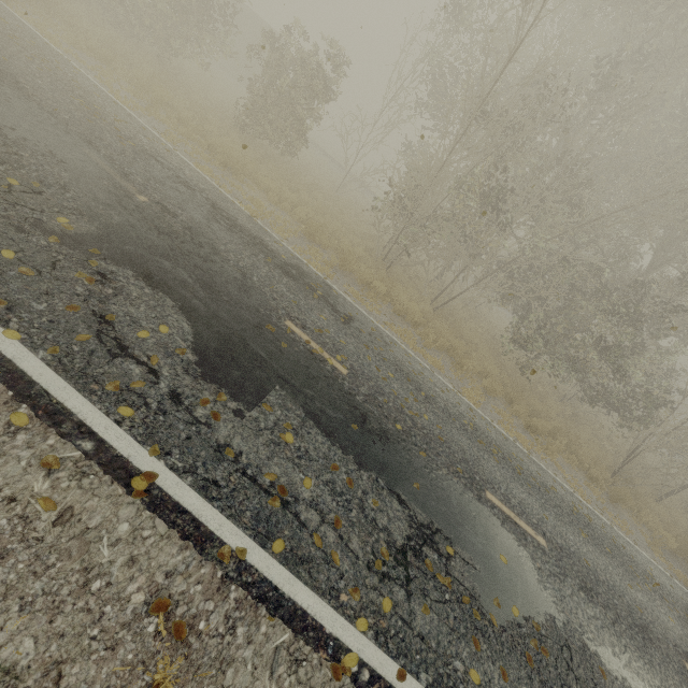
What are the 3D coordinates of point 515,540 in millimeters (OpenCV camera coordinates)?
(2991, 3422, 6000)

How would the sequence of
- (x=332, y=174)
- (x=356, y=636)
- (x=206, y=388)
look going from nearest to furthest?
(x=356, y=636), (x=206, y=388), (x=332, y=174)

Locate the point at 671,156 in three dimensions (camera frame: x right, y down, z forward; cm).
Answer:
(1263, -724, 1327)

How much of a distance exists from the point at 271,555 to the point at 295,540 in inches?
12.3

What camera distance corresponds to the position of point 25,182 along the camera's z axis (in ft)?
16.0

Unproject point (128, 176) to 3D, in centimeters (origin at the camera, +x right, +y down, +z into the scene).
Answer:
(-422, -327, 673)

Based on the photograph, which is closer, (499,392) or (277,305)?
(277,305)

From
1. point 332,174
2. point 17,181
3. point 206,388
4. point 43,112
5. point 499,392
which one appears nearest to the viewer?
point 206,388

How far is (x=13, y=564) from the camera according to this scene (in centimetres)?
241

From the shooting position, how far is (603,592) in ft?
21.5

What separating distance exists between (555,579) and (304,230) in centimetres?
1116

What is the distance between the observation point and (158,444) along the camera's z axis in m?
3.46

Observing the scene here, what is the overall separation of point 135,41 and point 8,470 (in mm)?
22309

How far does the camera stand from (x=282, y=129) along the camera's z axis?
16375 mm

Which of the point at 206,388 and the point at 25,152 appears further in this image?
the point at 25,152

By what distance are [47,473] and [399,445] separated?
460cm

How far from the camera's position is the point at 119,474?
314 centimetres

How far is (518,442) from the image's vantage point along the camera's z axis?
10.5 m

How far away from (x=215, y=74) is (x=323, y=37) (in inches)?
591

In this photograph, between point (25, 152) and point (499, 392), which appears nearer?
point (25, 152)

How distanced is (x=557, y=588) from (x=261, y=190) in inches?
547

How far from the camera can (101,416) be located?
333 centimetres

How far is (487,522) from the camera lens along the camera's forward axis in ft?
19.2
